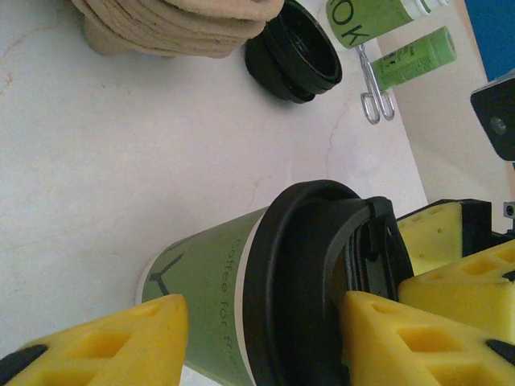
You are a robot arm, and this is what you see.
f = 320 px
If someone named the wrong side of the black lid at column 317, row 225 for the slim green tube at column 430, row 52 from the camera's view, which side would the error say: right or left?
Left
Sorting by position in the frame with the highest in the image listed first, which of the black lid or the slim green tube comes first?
The slim green tube
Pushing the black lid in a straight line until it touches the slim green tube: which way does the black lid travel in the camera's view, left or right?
Right
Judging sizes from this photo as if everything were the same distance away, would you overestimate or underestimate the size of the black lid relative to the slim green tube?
Overestimate
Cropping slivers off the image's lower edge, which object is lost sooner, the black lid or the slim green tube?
The black lid
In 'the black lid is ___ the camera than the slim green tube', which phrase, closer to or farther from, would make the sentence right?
Closer to
